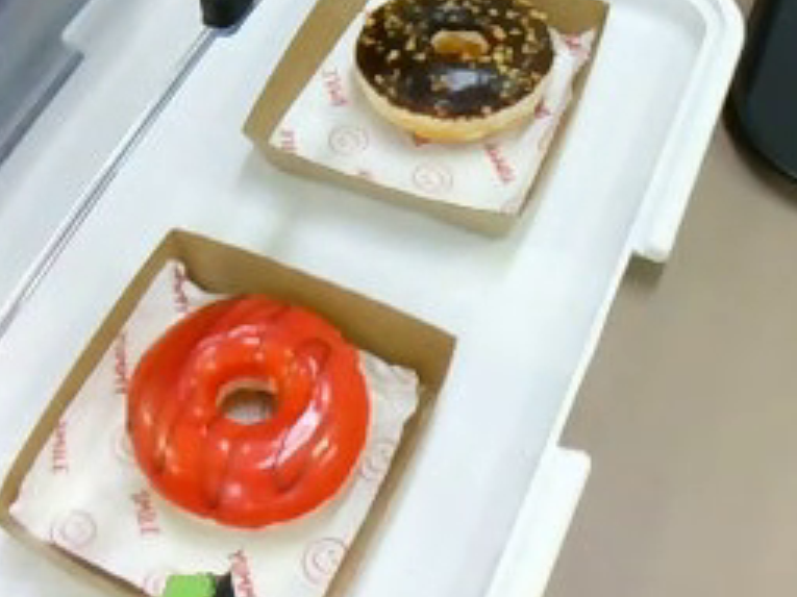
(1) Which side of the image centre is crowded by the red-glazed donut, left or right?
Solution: left
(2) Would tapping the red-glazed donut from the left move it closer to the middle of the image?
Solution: yes
